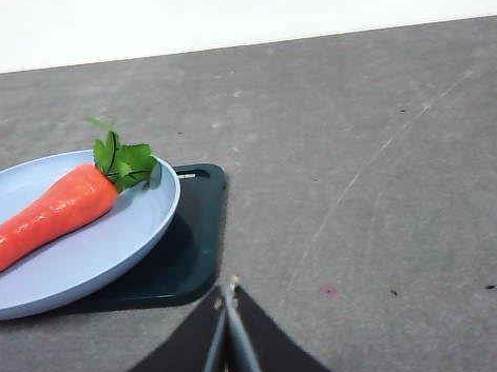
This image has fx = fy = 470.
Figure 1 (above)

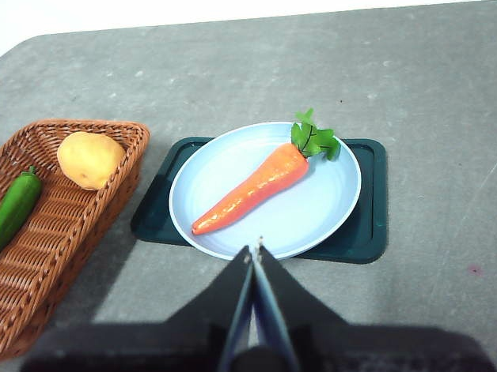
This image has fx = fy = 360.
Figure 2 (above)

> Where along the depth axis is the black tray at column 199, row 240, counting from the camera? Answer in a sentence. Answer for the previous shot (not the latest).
The depth of the black tray at column 199, row 240 is 329 mm.
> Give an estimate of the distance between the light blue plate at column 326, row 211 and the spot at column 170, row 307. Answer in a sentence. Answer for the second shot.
The straight-line distance between the light blue plate at column 326, row 211 and the spot at column 170, row 307 is 173 mm.
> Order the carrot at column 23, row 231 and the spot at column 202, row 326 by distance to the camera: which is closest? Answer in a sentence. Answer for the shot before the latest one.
Of the spot at column 202, row 326 and the carrot at column 23, row 231, the one nearer the lens is the spot at column 202, row 326.
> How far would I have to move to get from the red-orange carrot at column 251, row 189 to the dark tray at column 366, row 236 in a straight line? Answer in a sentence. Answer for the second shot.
Going straight from the red-orange carrot at column 251, row 189 to the dark tray at column 366, row 236 covers 117 mm.
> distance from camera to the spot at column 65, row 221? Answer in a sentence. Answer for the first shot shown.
The spot at column 65, row 221 is at a depth of 331 mm.
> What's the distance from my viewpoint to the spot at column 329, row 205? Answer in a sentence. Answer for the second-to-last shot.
The picture puts the spot at column 329, row 205 at a depth of 359 mm.
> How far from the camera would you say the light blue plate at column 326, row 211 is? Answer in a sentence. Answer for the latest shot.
The estimated depth of the light blue plate at column 326, row 211 from the camera is 350 mm.
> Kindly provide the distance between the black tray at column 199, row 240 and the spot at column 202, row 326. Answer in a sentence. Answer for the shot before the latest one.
Taking depth into account, the black tray at column 199, row 240 and the spot at column 202, row 326 are 230 mm apart.
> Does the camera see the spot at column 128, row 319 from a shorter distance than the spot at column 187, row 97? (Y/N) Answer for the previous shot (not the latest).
Y
